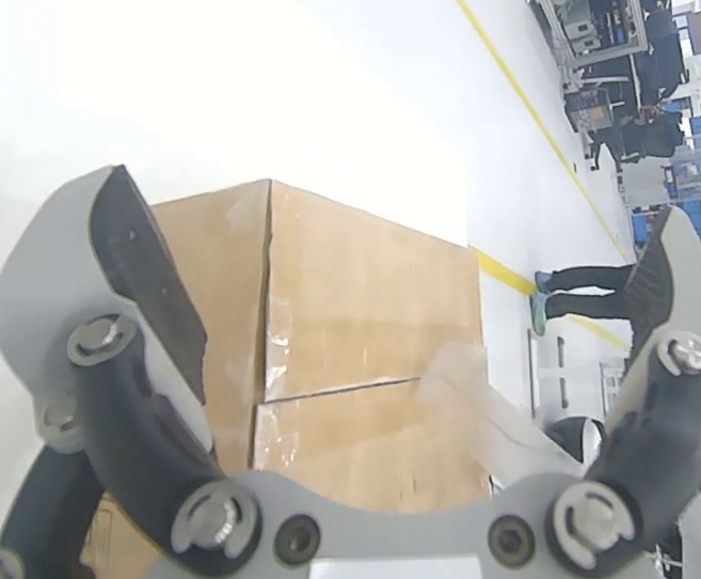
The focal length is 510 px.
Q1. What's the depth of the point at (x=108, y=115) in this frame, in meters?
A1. 0.390 m or so.

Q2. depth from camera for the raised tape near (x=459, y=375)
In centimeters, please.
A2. It's 47.1 cm away.

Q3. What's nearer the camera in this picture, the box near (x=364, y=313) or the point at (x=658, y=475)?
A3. The point at (x=658, y=475) is the nearer one.

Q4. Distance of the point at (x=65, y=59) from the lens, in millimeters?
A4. Its depth is about 363 mm.

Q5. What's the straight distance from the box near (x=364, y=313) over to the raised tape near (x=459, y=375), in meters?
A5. My estimate is 0.154 m.

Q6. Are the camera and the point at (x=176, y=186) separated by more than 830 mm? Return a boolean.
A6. False

